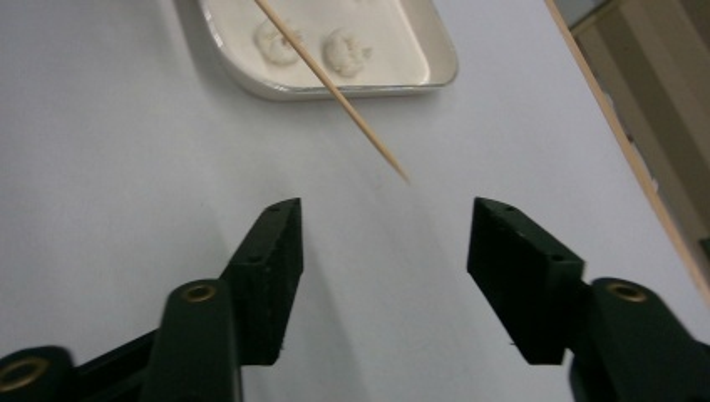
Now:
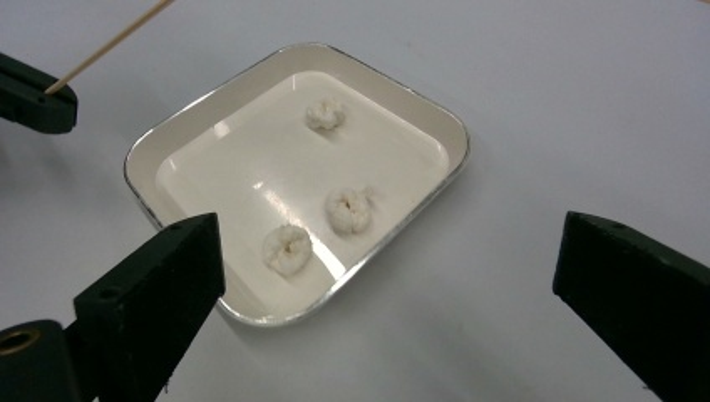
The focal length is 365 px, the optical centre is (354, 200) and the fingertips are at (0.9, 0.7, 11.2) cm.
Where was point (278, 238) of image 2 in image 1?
[280, 27]
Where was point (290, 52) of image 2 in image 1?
out of view
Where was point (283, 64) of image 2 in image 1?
out of view
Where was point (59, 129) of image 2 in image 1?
out of view
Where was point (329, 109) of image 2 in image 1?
out of view
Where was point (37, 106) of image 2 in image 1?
out of view
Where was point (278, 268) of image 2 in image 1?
[266, 49]
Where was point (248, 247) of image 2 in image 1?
[245, 14]
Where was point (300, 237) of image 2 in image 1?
[300, 39]
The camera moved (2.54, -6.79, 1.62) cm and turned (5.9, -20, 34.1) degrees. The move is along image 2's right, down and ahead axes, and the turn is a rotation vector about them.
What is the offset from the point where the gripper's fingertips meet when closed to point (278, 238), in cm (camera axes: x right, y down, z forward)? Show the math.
Same point in image 1: (280, 27)
Lens distortion: small
Corrected for the turn = (280, 27) rotated by (-5.9, 20, -34.1) degrees = (335, 106)
Parallax in y = 106 - 238 = -132 px
Pixels from centre = 106 - 200 = -94 px
Depth = (focal length * move down - pixels from centre * move ahead) / parallax = (365 * (-6.79) - (-94) * 1.62) / (-132) = (-2478.35 - (-152.28)) / (-132) = -2326.07 / (-132) = 17.6 cm
Right of the camera = (x - centre x) * depth / focal length = (278 - 354) * 17.6 / 365 = -3.7 cm
Down from the camera = (y - centre y) * depth / focal length = (238 - 200) * 17.6 / 365 = 1.8 cm
From the fingertips = (right, down, depth) - fingertips = (-3.7, 1.8, 17.6) - (0.9, 0.7, 11.2) = (-4.6, 1.1, 6.4) cm
Between the fingers? no
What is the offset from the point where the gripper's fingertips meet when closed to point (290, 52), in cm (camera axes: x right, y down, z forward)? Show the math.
Same point in image 1: out of view, so can't triangulate
Estimated depth ~ 24.6 cm
Right of the camera = (x - centre x) * depth / focal length = (290 - 354) * 24.6 / 365 = -4.3 cm
Down from the camera = (y - centre y) * depth / focal length = (52 - 200) * 24.6 / 365 = -10.0 cm
From the fingertips = (right, down, depth) - fingertips = (-4.3, -10.0, 24.6) - (0.9, 0.7, 11.2) = (-5.2, -10.7, 13.4) cm
Between the fingers? no
